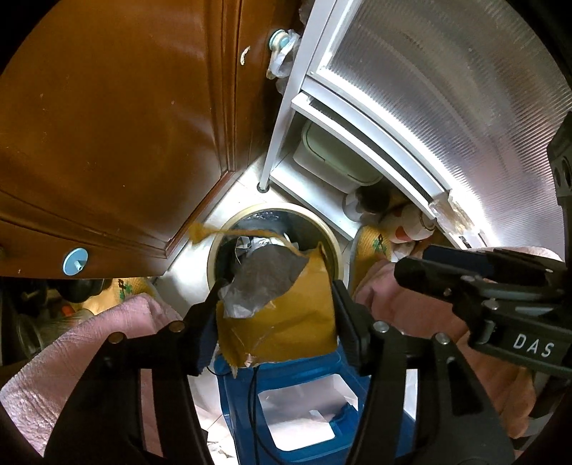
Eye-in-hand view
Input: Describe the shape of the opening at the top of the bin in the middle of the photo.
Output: The opening of the bin is round.
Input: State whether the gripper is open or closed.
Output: Closed on an item
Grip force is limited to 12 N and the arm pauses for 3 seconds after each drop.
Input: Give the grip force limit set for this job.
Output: 12 N
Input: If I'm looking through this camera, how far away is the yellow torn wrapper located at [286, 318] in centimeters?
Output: 8.6
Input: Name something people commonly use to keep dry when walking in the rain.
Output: An umbrella
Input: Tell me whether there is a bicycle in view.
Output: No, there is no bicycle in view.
